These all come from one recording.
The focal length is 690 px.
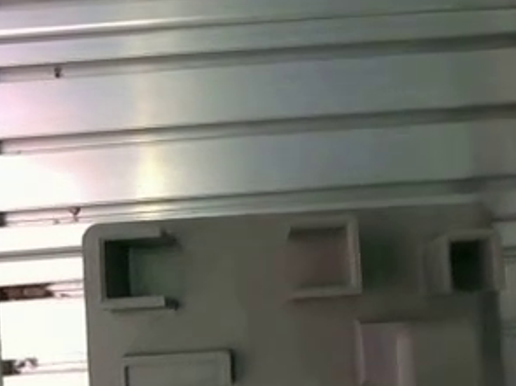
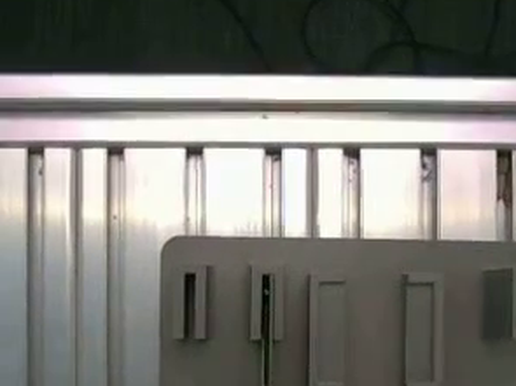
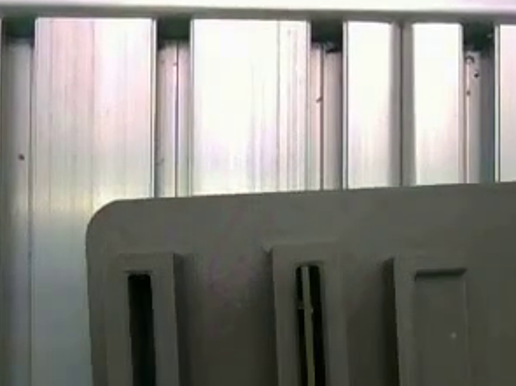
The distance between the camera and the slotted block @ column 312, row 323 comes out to 15.0 centimetres.
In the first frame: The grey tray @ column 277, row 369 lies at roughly 35.2 centimetres from the camera.
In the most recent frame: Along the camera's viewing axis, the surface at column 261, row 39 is 18.6 centimetres out.
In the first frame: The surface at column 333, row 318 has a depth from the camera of 35.7 centimetres.
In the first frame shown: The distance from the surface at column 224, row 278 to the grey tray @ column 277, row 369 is 5.5 centimetres.
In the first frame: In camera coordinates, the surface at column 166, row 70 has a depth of 38.9 centimetres.
